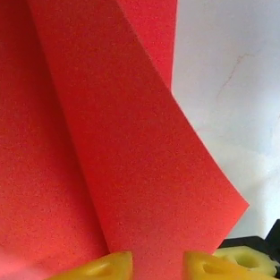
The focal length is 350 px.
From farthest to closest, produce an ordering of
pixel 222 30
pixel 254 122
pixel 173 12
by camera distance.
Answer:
pixel 254 122
pixel 222 30
pixel 173 12

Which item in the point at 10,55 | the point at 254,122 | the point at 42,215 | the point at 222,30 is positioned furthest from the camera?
the point at 254,122

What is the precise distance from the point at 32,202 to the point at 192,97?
0.289 feet

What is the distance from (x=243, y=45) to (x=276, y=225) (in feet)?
0.33

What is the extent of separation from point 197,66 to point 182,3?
0.099 ft

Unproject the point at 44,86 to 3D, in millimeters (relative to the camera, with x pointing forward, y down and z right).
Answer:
(95, -14, -26)

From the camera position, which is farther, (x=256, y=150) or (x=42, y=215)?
(x=256, y=150)

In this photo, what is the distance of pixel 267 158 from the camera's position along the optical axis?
0.28m

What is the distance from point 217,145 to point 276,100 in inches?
3.72

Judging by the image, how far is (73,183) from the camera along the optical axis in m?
0.11

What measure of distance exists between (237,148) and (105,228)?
12.4 centimetres

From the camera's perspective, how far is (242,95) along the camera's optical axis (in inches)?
8.09

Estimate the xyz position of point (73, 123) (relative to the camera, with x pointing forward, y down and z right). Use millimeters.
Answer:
(102, -5, -19)

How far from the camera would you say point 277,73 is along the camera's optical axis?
24.7cm

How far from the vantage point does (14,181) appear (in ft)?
0.31

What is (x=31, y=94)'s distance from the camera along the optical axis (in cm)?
9.3

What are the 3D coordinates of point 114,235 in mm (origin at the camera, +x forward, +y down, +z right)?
(120, 33, -8)

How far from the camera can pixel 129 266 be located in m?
0.09

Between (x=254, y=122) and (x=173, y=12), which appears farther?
(x=254, y=122)

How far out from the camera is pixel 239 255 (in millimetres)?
163

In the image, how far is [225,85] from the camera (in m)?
0.18

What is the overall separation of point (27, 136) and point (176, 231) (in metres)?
0.06

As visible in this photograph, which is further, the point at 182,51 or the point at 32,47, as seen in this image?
the point at 182,51
